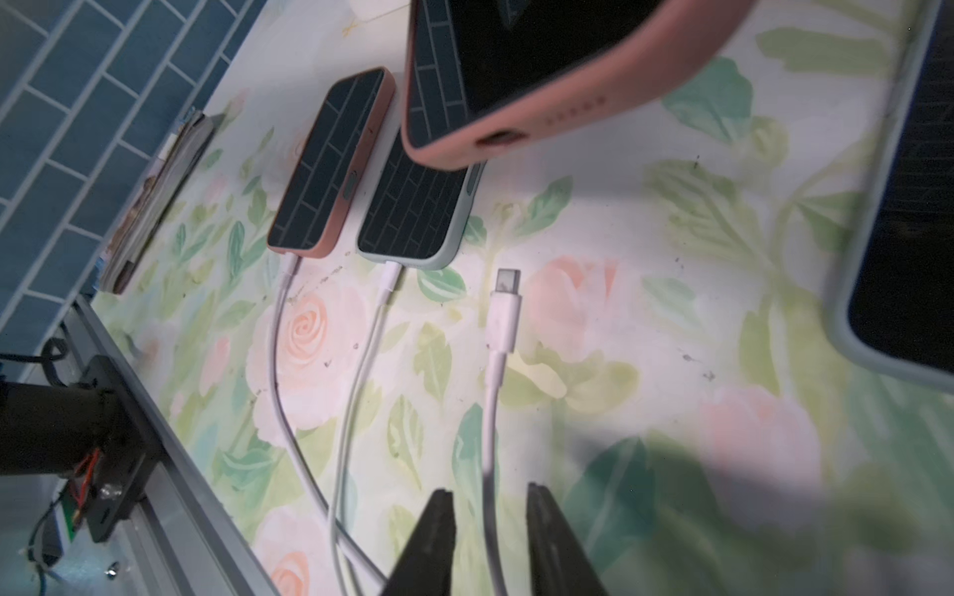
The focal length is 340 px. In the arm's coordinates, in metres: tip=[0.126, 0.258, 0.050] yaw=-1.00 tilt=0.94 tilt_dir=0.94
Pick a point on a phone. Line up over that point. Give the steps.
Phone: pixel (313, 209)
Going straight down, the gripper lands at: (533, 489)
Gap right in the picture ≈ -0.153 m
Gap up in the picture ≈ 0.166 m
Picture right, in the arm's axes = (cos(yaw), sin(yaw)) = (cos(-1.00), sin(-1.00)) = (0.540, -0.841)
Picture up, in the arm's axes = (-sin(yaw), cos(yaw)) = (0.841, 0.540)
Move = gap right × picture right + gap up × picture up = -0.153 × (0.540, -0.841) + 0.166 × (0.841, 0.540) = (0.057, 0.218) m
Target = tip + move = (0.126, 0.258) + (0.057, 0.218) = (0.183, 0.476) m
Distance to move = √(0.057² + 0.218²) = 0.225 m
Lined up to begin with (within 0.02 m)? 0.225 ≥ 0.02, so no
